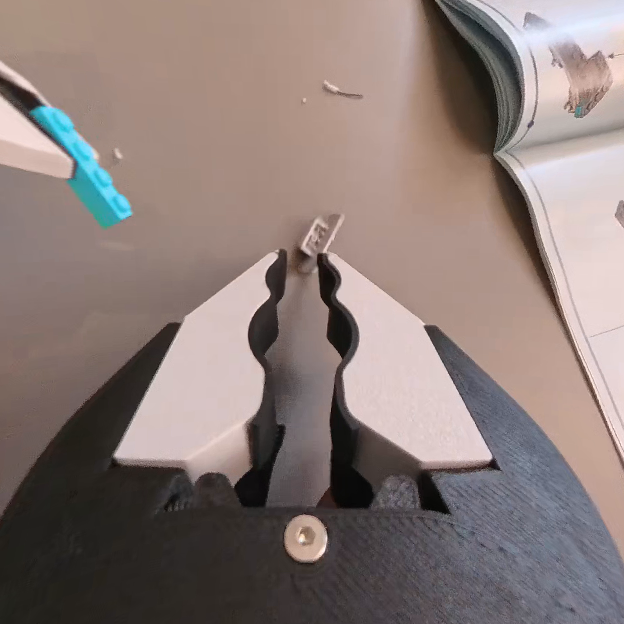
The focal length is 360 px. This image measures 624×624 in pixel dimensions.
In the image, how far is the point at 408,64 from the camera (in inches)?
7.29

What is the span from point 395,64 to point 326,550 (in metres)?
0.214

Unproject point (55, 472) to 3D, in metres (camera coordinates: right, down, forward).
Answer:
(-0.043, 0.027, 0.063)

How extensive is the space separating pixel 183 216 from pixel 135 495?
124mm

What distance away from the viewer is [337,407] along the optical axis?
0.076 m

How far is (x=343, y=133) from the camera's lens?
174 mm

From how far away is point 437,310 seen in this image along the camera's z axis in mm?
166

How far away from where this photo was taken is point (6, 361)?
13.9 centimetres

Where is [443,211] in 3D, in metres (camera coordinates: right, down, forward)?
(0.063, -0.050, 0.174)

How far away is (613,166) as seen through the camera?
180 millimetres

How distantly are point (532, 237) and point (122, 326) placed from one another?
0.193 metres

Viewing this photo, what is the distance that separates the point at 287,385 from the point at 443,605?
108mm

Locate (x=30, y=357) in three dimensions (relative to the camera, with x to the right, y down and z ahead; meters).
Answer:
(-0.109, 0.017, 0.141)

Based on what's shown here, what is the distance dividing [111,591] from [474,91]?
23.6cm

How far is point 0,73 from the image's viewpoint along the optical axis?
0.297 feet

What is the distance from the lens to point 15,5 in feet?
0.527

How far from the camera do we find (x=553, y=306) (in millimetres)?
175

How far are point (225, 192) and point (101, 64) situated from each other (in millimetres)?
86
